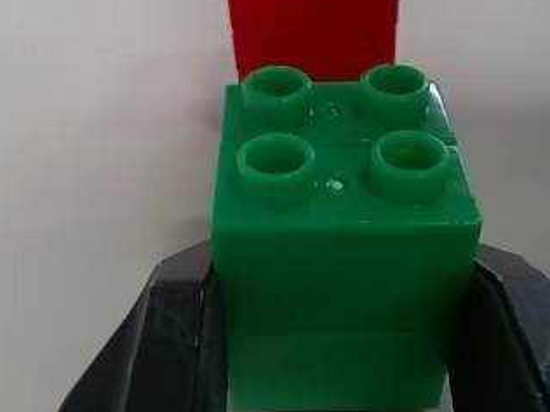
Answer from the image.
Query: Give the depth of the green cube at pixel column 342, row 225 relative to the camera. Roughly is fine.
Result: Depth: 0.08 meters.
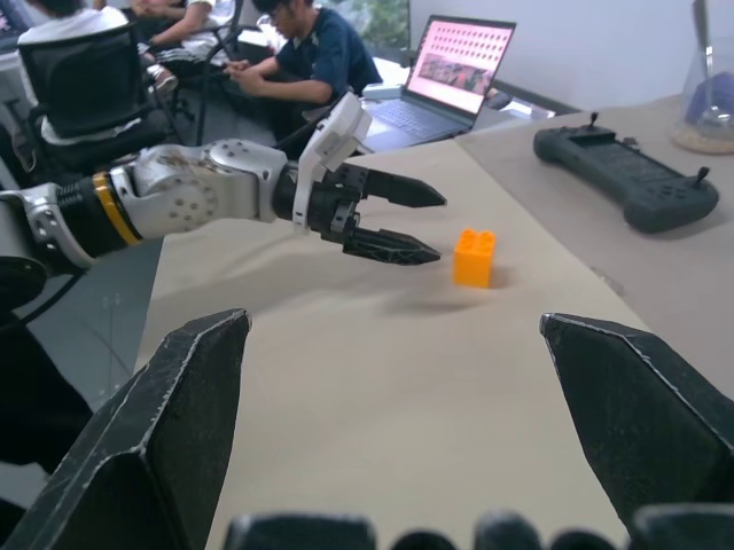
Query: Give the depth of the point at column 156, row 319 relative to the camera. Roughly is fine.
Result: Depth: 0.39 meters.
